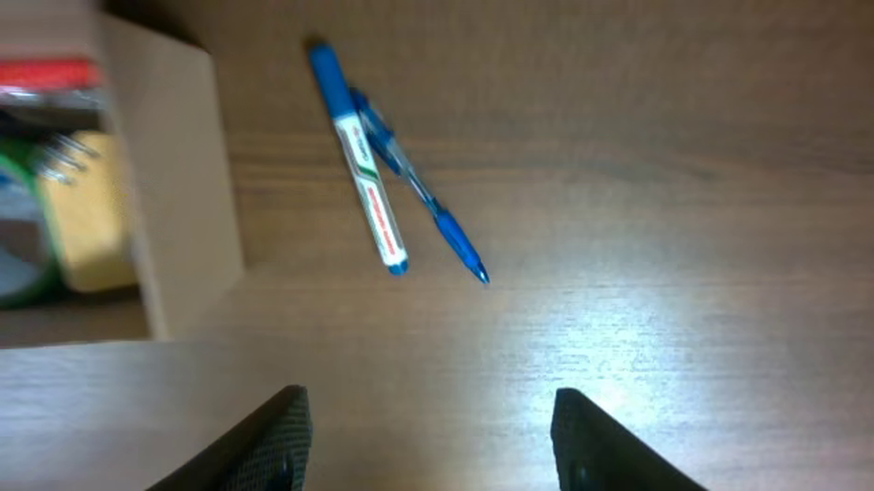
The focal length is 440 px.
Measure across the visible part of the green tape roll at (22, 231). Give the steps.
Actual span ≈ 8.5 cm
Opposite edges: (31, 143), (31, 303)
Apparent span = 303 − 143 = 160 px
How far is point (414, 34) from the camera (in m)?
0.260
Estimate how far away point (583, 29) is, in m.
0.264
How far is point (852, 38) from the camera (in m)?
0.273
